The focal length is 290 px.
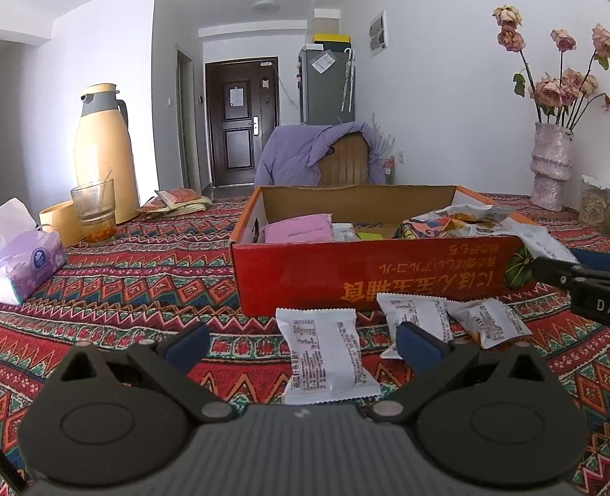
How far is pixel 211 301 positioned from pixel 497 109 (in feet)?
3.963

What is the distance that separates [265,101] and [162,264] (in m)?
4.553

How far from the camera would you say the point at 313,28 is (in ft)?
9.818

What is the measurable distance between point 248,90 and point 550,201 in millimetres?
4524

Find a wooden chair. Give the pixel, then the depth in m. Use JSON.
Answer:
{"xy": [345, 163], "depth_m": 1.193}

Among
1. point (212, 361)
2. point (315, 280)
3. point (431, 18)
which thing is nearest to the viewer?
point (212, 361)

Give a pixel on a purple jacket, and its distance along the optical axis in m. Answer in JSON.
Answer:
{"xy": [301, 151], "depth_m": 1.173}

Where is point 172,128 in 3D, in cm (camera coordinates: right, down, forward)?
(-144.7, -131.9, 278.6)

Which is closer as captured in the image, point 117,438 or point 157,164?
point 117,438

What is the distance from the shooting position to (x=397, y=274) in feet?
0.768

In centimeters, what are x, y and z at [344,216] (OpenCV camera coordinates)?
(6.1, -4.9, 44.7)

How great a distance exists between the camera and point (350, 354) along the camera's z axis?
180 millimetres

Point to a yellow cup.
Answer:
(58, 226)

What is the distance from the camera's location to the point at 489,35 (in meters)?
0.768

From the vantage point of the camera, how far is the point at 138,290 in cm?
28.6

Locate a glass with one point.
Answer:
(95, 214)

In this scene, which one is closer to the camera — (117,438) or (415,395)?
(117,438)

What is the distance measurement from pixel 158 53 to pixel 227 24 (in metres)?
1.880

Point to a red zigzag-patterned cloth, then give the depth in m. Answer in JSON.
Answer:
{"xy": [149, 273], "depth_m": 0.321}

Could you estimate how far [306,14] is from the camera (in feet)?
10.303

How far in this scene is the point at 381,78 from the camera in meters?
2.007

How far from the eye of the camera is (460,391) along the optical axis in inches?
2.35
